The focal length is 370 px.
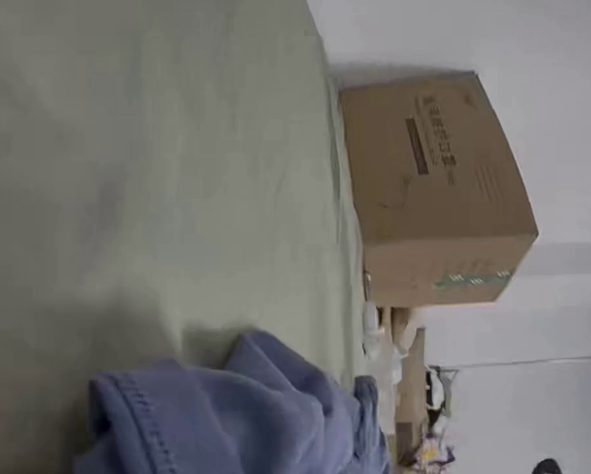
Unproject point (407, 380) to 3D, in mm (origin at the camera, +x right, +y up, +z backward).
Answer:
(617, -717, -1810)

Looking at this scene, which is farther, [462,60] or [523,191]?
[462,60]

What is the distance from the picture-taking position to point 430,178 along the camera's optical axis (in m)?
1.005

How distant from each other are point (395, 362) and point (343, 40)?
3.128 ft

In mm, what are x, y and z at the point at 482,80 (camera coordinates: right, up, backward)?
(664, 573, -1167)

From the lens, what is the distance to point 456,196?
0.963 metres

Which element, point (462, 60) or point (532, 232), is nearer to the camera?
point (532, 232)

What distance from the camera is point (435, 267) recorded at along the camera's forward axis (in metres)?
1.045

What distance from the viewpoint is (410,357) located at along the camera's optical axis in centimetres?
185.9

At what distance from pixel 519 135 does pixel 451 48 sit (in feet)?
1.815

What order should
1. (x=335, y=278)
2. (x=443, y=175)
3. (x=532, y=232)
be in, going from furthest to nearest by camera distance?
(x=443, y=175)
(x=532, y=232)
(x=335, y=278)

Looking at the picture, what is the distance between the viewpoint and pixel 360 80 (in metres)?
1.213

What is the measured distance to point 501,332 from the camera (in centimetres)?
295.7

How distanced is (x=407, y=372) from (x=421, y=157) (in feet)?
4.038

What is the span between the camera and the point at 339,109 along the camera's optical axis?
1167 mm

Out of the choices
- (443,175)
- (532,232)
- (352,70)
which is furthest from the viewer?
(352,70)

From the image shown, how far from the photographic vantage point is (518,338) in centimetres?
290.0

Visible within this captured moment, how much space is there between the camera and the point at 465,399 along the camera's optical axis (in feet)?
9.398

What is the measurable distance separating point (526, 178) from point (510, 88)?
2.059 ft

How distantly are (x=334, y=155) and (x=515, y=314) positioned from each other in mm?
3162

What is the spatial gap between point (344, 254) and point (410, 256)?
53.3 cm

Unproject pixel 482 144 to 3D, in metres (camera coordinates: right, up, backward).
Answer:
(0.551, 0.292, -1.019)
